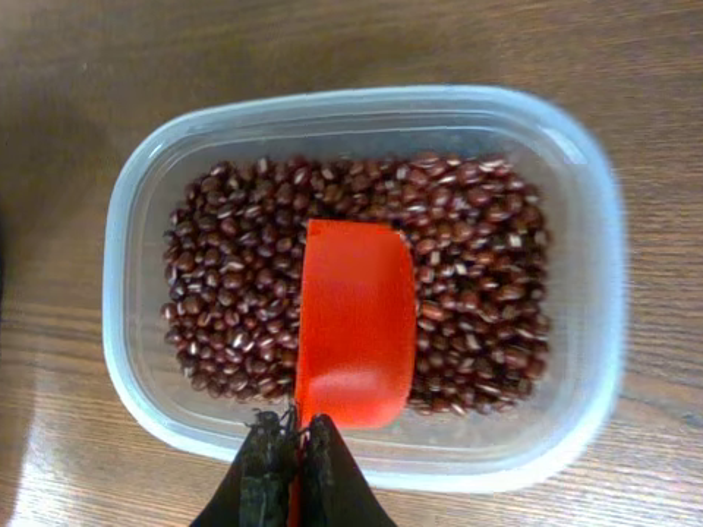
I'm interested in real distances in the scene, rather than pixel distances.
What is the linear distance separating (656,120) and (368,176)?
0.119m

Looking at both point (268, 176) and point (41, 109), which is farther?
point (41, 109)

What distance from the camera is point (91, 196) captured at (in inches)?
9.81

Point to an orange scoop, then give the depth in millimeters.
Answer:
(353, 325), 103 millimeters

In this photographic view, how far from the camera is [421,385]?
0.178 m

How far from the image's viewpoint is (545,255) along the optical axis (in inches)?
6.30

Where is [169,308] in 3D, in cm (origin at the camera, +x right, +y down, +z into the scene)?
(-7.0, 1.7, 17.6)

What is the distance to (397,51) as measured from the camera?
0.721 ft

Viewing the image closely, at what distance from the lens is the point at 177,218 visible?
0.585 ft

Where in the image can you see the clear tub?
(570, 174)

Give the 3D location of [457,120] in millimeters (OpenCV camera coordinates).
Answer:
(31, -43, 145)

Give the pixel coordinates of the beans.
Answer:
(233, 293)

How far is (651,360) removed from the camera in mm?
194

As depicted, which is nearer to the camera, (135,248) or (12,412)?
(135,248)

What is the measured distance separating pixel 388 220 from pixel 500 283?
44mm

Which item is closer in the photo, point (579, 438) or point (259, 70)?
point (579, 438)

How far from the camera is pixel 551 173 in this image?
0.476ft

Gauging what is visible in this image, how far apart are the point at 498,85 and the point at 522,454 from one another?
15.0cm

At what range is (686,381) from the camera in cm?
19.2

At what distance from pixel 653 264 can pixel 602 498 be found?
9.3 centimetres
